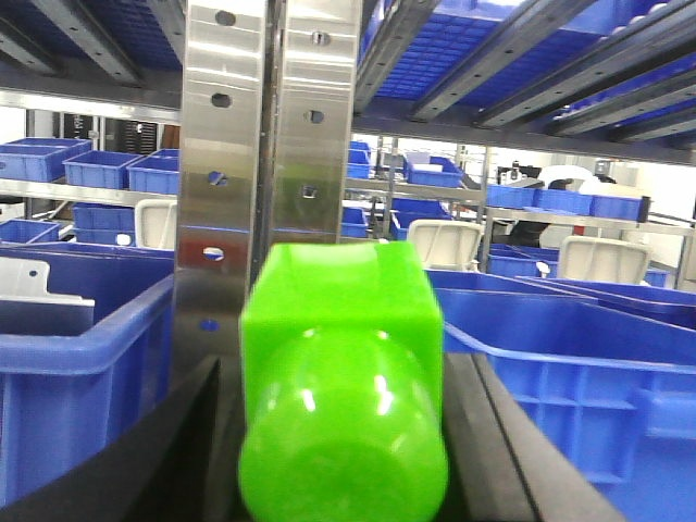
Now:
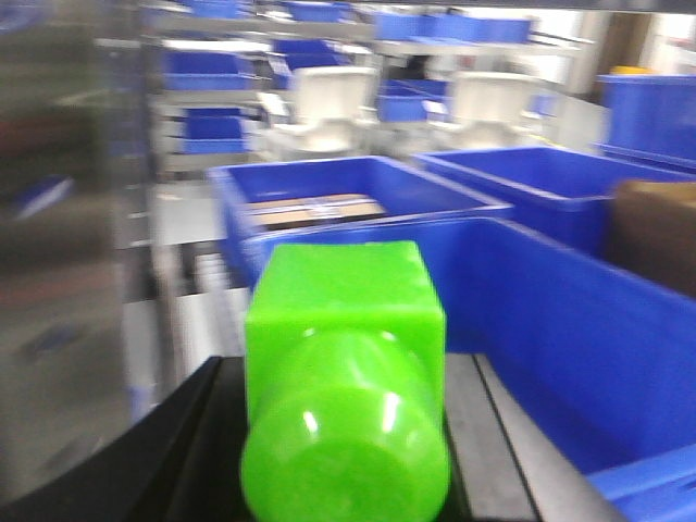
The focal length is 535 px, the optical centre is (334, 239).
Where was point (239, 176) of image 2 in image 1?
hidden
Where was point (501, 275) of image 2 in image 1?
[590, 351]
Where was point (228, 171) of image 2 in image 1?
hidden
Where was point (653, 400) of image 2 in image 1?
out of view
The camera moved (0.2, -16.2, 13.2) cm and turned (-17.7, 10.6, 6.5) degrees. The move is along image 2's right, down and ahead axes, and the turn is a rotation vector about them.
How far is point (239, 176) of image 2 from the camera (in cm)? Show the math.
In image 1: hidden, so can't triangulate
Depth ≈ 98.8 cm
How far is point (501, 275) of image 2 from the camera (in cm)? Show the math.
In image 1: (590, 351)
Lens distortion: small
With the camera's turn undone = (590, 351) rotated by (17.7, -10.6, -6.5) degrees = (476, 160)
Shift in y = 160 - 275 = -115 px
Pixels from centre = 160 - 239 = -79 px
Depth = (focal length · move down - pixels from centre · move ahead) / shift = (535 · (-16.2) - (-79) · 13.2) / (-115) = (-8667 - (-1042.8)) / (-115) = -7624.2 / (-115) = 66.3 cm
